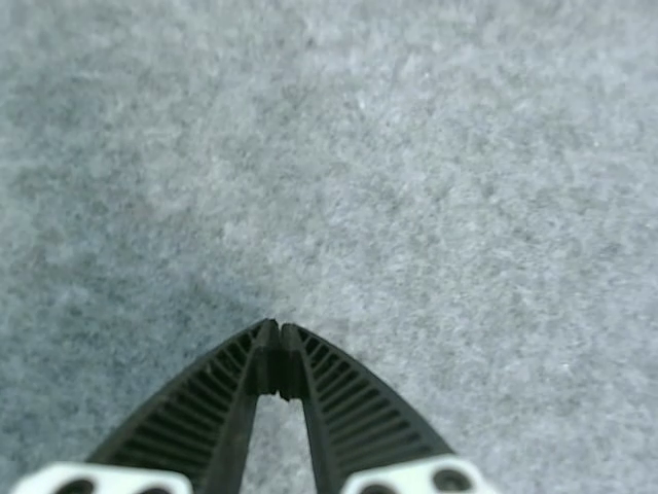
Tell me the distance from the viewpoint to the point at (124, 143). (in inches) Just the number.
6.3
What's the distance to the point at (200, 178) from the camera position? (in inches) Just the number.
6.3
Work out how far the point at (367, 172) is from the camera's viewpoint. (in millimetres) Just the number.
167
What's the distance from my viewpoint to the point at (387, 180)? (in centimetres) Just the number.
16.7
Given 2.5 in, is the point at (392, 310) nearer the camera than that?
No
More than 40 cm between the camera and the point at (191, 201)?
No
